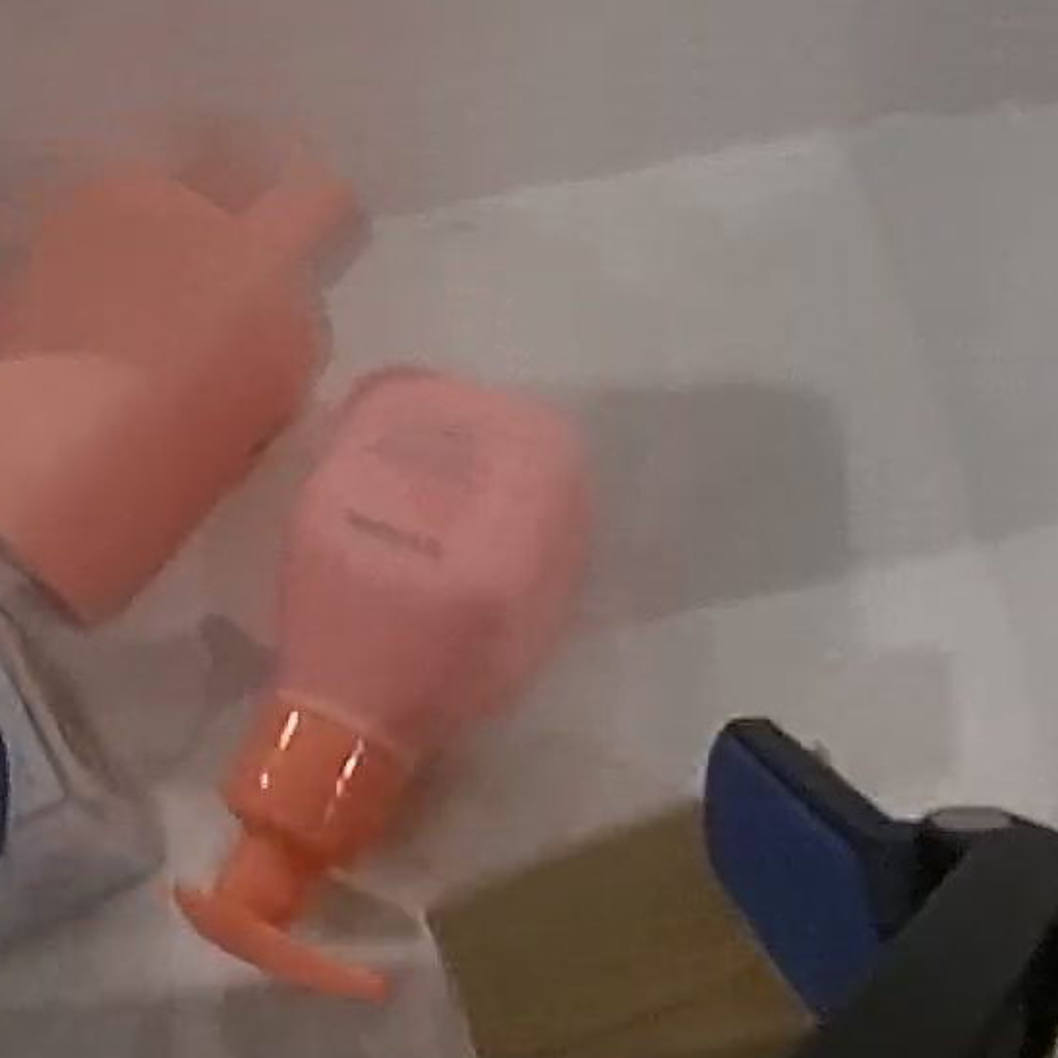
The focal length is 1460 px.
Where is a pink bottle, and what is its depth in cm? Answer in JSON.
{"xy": [441, 513], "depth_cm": 22.3}
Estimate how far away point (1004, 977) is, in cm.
7.7
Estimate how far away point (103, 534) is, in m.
0.239
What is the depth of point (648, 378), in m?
0.276
